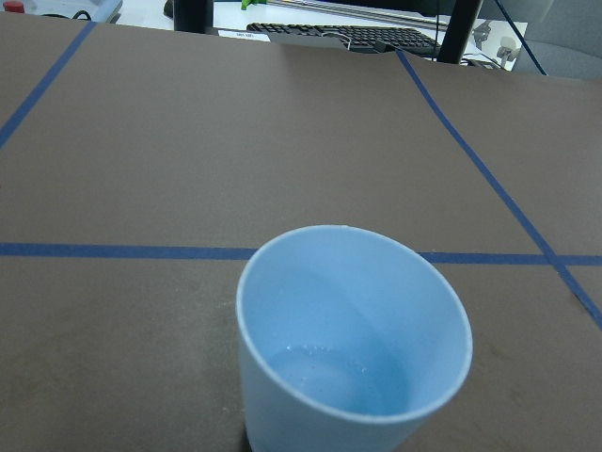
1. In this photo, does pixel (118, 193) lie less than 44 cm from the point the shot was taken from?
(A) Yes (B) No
(A)
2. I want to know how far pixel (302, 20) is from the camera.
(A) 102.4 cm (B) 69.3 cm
(A)
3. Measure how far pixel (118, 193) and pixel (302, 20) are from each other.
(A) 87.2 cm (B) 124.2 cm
(A)
